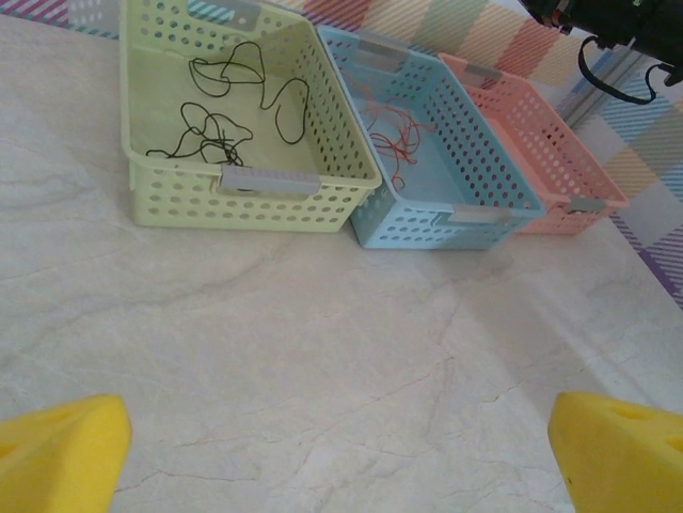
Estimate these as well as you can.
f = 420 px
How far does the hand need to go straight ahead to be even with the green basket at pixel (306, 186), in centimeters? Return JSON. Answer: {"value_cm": 25.7}
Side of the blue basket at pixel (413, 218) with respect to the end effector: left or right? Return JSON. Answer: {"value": "right"}
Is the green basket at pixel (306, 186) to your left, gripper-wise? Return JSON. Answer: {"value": true}
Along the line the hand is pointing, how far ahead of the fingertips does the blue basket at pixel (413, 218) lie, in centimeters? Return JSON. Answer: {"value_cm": 30.5}
